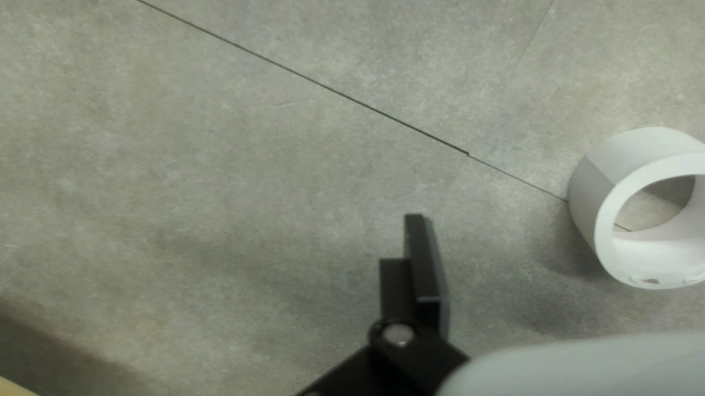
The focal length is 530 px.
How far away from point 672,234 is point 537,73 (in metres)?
0.104

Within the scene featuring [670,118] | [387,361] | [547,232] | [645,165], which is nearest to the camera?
[387,361]

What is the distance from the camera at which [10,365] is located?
12.76 inches

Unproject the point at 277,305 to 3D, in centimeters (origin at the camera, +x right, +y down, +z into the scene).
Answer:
(-4.0, 5.8, 28.9)

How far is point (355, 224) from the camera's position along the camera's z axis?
26.6 cm

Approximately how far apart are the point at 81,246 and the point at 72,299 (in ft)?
0.116

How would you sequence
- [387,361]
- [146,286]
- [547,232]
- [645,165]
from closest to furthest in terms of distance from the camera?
[387,361], [645,165], [547,232], [146,286]

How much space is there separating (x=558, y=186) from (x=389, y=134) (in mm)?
84

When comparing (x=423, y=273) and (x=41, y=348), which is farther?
(x=41, y=348)

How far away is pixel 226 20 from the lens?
235 millimetres

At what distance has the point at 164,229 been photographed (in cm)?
27.8

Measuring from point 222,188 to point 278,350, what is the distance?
100 mm

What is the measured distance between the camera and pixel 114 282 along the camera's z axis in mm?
294

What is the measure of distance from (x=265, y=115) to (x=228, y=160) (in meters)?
0.030

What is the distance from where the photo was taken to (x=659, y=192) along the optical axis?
24.4cm

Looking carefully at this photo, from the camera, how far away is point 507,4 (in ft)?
0.722

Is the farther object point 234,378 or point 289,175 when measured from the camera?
point 234,378

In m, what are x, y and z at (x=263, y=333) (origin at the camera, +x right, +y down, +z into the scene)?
(-0.049, 0.076, 0.298)

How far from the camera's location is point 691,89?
22.4cm

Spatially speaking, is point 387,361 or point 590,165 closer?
point 387,361

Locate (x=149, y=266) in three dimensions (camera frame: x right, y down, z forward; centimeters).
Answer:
(-10.7, 3.6, 28.8)

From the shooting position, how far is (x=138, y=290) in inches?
11.59
